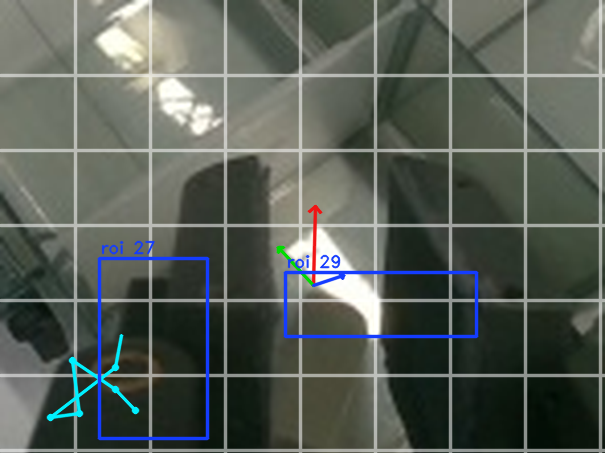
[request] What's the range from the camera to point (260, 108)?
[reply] 11.5 centimetres
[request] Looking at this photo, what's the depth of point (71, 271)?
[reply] 11.2 centimetres
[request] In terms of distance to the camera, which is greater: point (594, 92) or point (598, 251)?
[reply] point (594, 92)
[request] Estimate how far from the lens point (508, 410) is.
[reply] 7.6 centimetres
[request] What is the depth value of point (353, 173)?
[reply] 16.1 centimetres
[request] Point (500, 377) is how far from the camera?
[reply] 7.5 centimetres
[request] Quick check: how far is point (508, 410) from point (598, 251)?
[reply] 6.0 centimetres
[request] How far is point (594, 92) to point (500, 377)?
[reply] 10.9 centimetres
